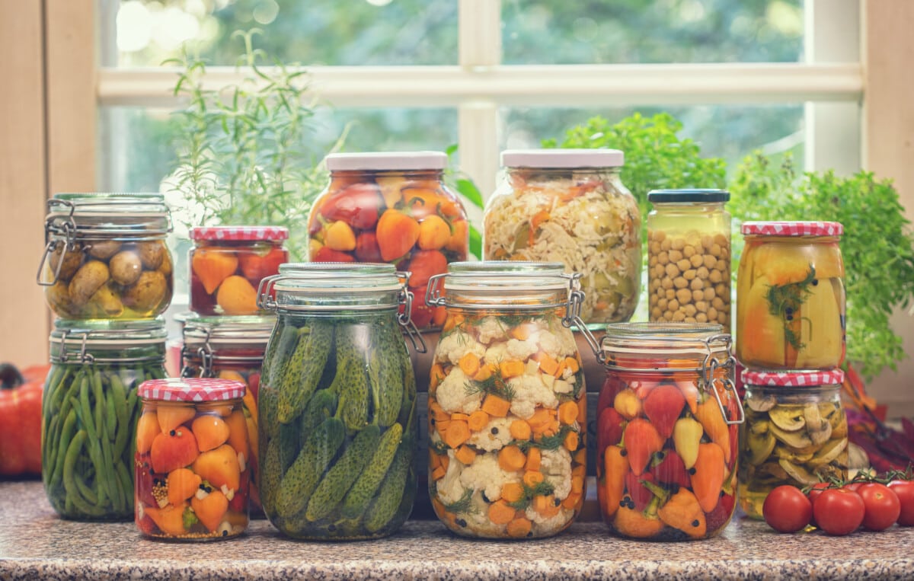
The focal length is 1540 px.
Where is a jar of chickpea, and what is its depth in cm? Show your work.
Position in the image: (689, 256)
Edge pixels: (687, 191), (691, 320)
Size in the image = sqrt((691 - 687)^2 + (320 - 191)^2) = 129 px
Physical size: about 11.3 cm
Distance from the camera = focal length * physical size / size in the image = 1540 * 11.3 / 129 = 134.9 cm
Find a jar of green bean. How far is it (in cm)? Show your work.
Position in the image: (96, 414)
Edge pixels: (79, 520), (110, 320)
Size in the image = sqrt((110 - 79)^2 + (520 - 320)^2) = 202 px
Physical size: about 17.4 cm
Distance from the camera = focal length * physical size / size in the image = 1540 * 17.4 / 202 = 132.7 cm
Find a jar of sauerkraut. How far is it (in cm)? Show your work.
Position in the image: (571, 224)
Edge pixels: (503, 152), (637, 302)
Size in the image = sqrt((637 - 503)^2 + (302 - 152)^2) = 201 px
Physical size: about 17.5 cm
Distance from the camera = focal length * physical size / size in the image = 1540 * 17.5 / 201 = 134.1 cm
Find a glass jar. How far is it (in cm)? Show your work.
Position in the image: (337, 403)
Edge pixels: (337, 266), (337, 537)
Size in the image = 537 - 266 = 271 px
Physical size: about 21.9 cm
Distance from the camera = focal length * physical size / size in the image = 1540 * 21.9 / 271 = 124.5 cm
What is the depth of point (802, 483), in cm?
129.7
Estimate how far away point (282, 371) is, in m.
1.251
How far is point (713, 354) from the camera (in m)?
1.254
